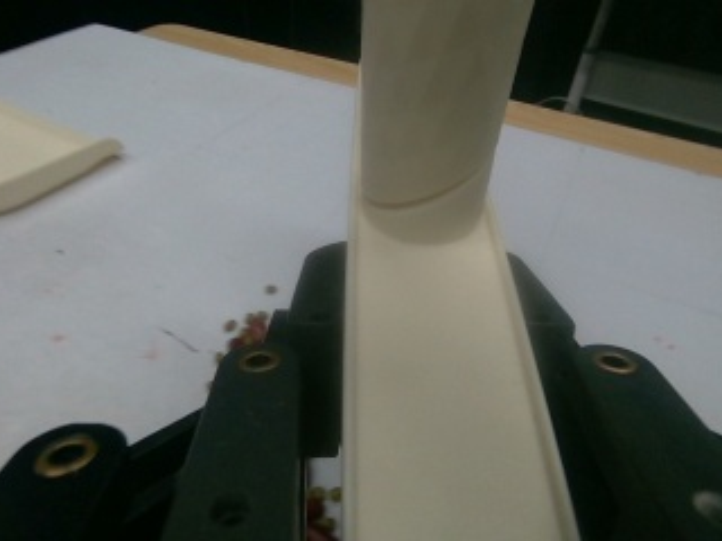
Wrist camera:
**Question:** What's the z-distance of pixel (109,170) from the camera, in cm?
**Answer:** 32.0 centimeters.

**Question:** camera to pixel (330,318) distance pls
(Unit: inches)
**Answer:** 3.3 inches.

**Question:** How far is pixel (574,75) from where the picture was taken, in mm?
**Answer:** 1511 millimeters.

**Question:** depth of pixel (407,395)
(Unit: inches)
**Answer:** 2.9 inches.

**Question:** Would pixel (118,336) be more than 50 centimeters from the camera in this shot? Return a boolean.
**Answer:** False

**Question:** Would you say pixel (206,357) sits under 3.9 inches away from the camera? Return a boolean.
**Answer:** False

